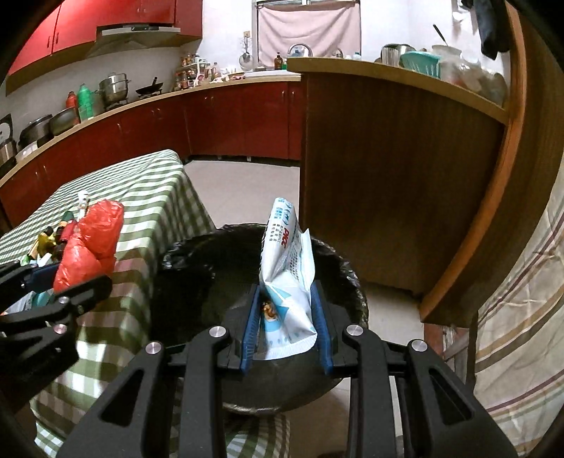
Checking: how far is the point at (239, 268) from the point at (110, 257) (cm)? Use a full sentence.
Measured in 3D, the distance from the point at (239, 268) to the point at (110, 257) is 18.2 centimeters.
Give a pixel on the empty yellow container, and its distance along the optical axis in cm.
I don't see the empty yellow container anywhere in the frame.
How much distance separates the camera from the point at (355, 347) (cm)? Use a full sentence.
Measured from the camera, the point at (355, 347) is 6.9 centimeters away.
